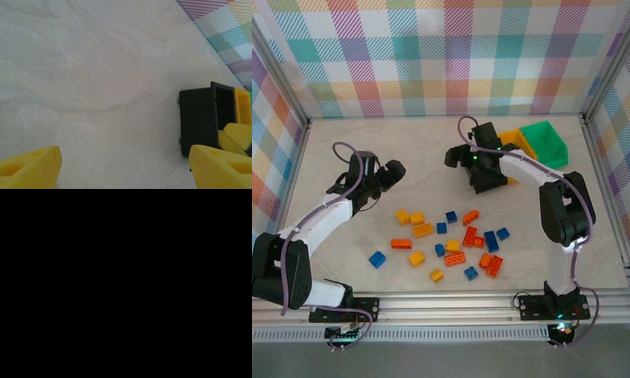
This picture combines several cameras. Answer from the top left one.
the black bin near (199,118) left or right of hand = right
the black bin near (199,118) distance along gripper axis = 19.2 cm
